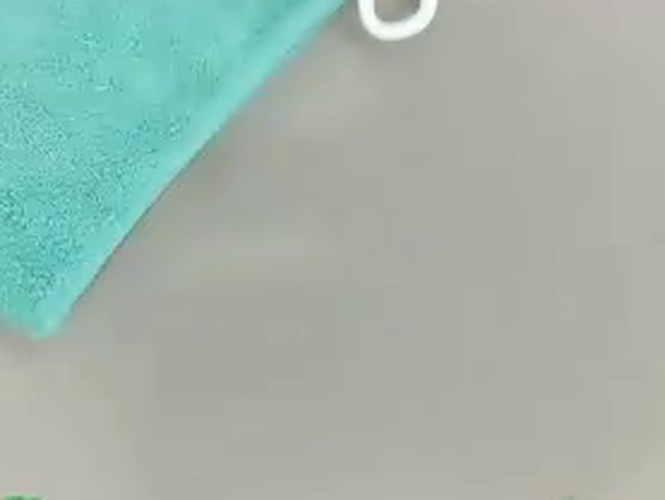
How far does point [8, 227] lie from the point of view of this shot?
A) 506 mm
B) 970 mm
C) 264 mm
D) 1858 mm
C

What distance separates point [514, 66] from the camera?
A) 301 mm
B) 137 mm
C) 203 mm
A

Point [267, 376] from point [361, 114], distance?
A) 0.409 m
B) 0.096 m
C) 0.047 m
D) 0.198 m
B

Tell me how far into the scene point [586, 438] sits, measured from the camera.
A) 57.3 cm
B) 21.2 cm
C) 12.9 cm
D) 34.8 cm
D

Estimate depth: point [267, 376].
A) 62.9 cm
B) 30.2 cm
B

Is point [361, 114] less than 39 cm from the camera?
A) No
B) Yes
B

